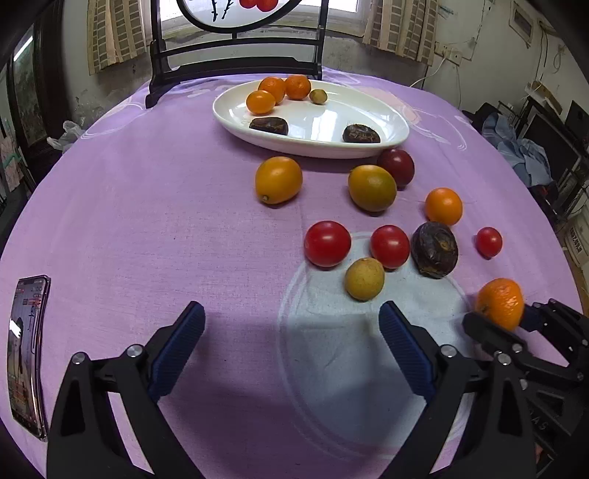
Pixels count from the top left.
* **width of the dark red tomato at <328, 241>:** 3 cm
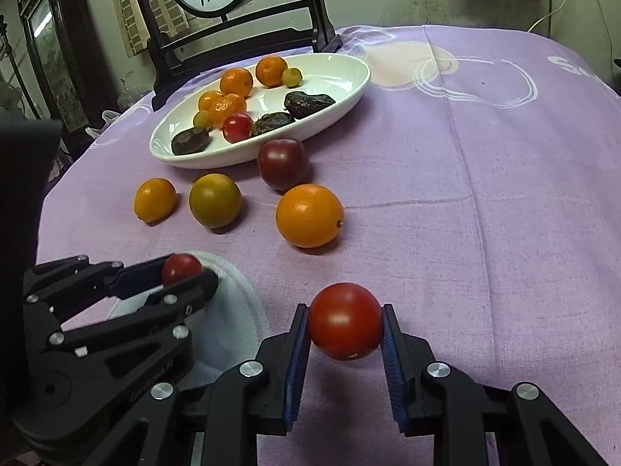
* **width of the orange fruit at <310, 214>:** 4 cm
